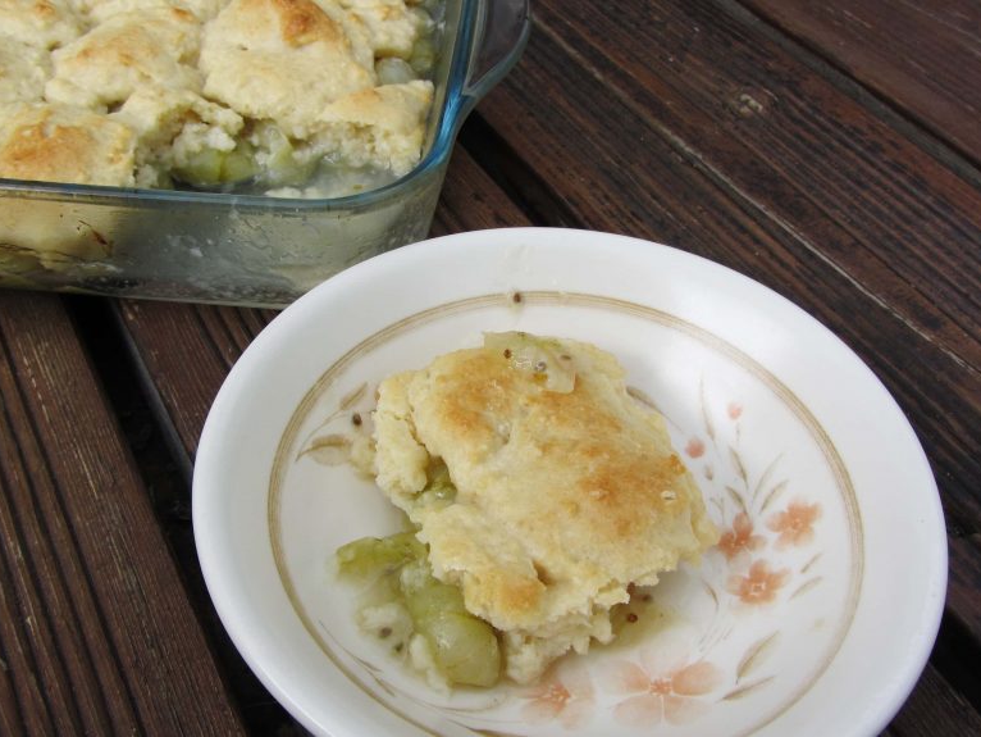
Query: Give me the width of the biscuit crust located at [538, 490], please. Report lengths in m. Reply in plain English.
Result: roughly 0.070 meters
